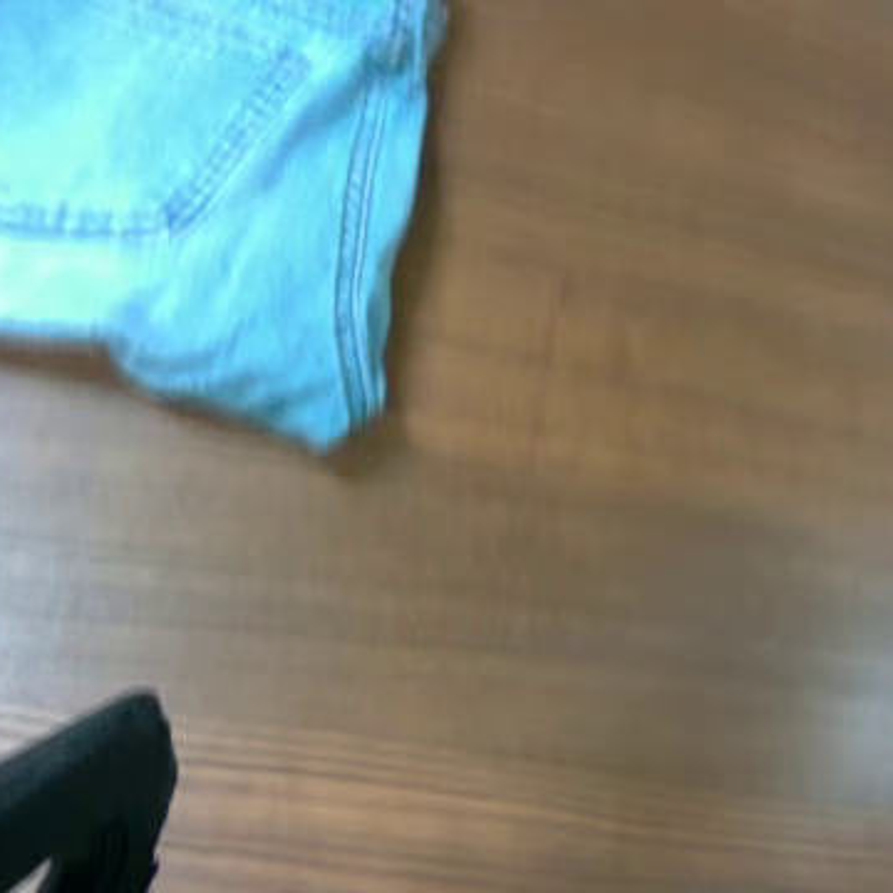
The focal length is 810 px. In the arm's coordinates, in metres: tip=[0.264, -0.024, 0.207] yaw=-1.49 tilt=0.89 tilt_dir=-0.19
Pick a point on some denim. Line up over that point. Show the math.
Denim: at (95, 172)
Spot straight below the gripper: (373, 760)
Gap right in the picture ≈ -0.129 m
Gap up in the picture ≈ 0.208 m
Picture right, in the arm's axes = (cos(yaw), sin(yaw)) = (cos(-1.49), sin(-1.49)) = (0.081, -0.997)
Picture up, in the arm's axes = (-sin(yaw), cos(yaw)) = (0.997, 0.081)
Move = gap right × picture right + gap up × picture up = -0.129 × (0.081, -0.997) + 0.208 × (0.997, 0.081) = (0.197, 0.145) m
Target = tip + move = (0.264, -0.024) + (0.197, 0.145) = (0.461, 0.121) m
Distance to move = √(0.197² + 0.145²) = 0.245 m
Already lined up (within 0.02 m)? 0.245 ≥ 0.02, so no
